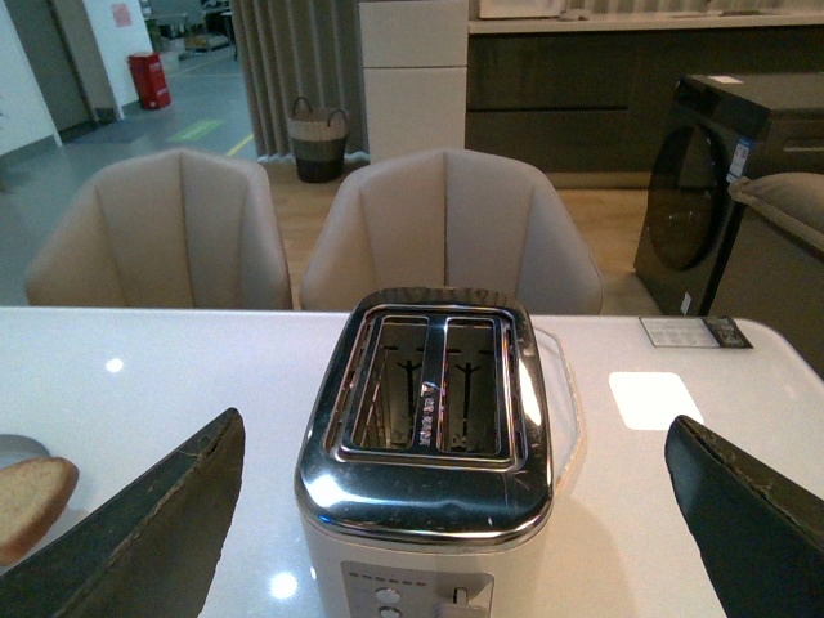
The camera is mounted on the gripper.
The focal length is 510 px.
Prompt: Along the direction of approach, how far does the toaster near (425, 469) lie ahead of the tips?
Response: ~13.7 cm.

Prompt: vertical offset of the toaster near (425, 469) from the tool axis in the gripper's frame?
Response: 15.7 cm down.

